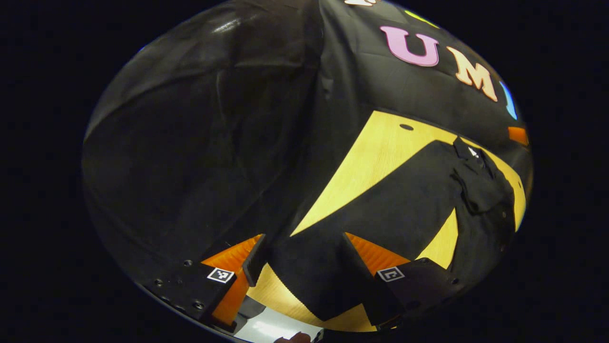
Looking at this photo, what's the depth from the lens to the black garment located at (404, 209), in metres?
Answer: 0.176 metres.
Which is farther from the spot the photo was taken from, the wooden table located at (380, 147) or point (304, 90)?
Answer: Point (304, 90).
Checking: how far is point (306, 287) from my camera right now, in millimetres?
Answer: It's 111 millimetres away.
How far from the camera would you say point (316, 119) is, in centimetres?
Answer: Looks like 72.5 centimetres.
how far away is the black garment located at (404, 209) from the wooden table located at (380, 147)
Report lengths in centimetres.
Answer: It comes to 18.3 centimetres.
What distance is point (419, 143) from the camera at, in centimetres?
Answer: Maybe 31.3 centimetres.
